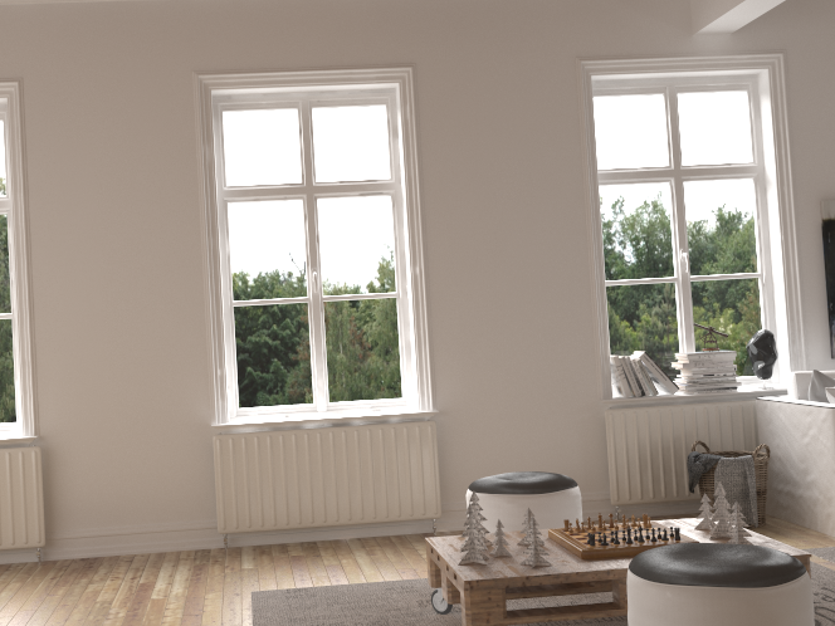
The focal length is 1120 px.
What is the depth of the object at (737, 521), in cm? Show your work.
Edge pixels: (729, 504), (743, 543)
Actual span ≈ 14.7 cm
Apparent span = √((743 - 729)² + (543 - 504)²) = 41 px
Distance from the camera = focal length · actual span / apparent span = 1120 · 14.7 / 41 = 401.6 cm
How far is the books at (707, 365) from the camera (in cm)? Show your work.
Edge pixels: (672, 366), (734, 366)
Actual span ≈ 35.7 cm
Apparent span = 734 - 672 = 62 px
Distance from the camera = focal length · actual span / apparent span = 1120 · 35.7 / 62 = 644.9 cm
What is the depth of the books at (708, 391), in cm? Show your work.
Edge pixels: (682, 391), (737, 390)
Actual span ≈ 31.3 cm
Apparent span = √((737 - 682)² + (391 - 390)²) = 55 px
Distance from the camera = focal length · actual span / apparent span = 1120 · 31.3 / 55 = 637.4 cm
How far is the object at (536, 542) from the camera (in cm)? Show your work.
Edge pixels: (526, 511), (543, 567)
Actual span ≈ 20.0 cm
Apparent span = √((543 - 526)² + (567 - 511)²) = 59 px
Distance from the camera = focal length · actual span / apparent span = 1120 · 20.0 / 59 = 379.7 cm
